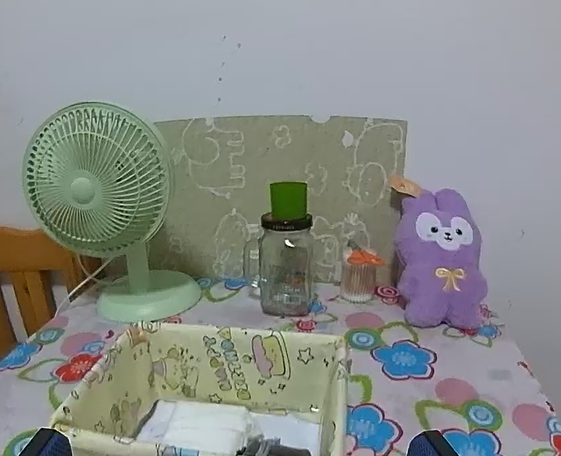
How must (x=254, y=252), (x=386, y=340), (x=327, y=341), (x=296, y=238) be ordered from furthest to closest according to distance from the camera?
1. (x=254, y=252)
2. (x=296, y=238)
3. (x=386, y=340)
4. (x=327, y=341)

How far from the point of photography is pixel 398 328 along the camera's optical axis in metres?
0.549

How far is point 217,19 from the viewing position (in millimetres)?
627

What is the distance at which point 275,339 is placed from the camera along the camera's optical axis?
13.54 inches

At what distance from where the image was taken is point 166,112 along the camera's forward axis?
0.677 meters

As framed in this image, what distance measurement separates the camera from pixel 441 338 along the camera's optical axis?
0.522 m

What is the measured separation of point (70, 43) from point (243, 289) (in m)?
0.565

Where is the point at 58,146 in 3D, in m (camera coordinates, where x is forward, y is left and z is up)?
(0.465, 0.273, 0.115)

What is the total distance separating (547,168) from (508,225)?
13.0 centimetres

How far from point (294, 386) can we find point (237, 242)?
402mm

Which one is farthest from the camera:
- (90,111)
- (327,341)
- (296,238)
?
(296,238)

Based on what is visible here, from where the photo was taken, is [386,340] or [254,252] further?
[254,252]

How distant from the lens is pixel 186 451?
0.205m

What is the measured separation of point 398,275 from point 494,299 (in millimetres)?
195

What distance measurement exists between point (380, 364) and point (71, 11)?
78.8 cm

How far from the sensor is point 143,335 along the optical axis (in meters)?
0.355

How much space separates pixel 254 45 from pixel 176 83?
0.145m

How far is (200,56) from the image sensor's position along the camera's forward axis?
0.647 m

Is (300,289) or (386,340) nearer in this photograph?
(386,340)

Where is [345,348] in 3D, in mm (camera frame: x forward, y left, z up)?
(322, -53, -96)

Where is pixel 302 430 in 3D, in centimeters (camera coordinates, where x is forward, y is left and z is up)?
(33.8, -2.3, -17.8)

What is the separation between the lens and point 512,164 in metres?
0.627

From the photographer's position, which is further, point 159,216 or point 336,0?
point 336,0
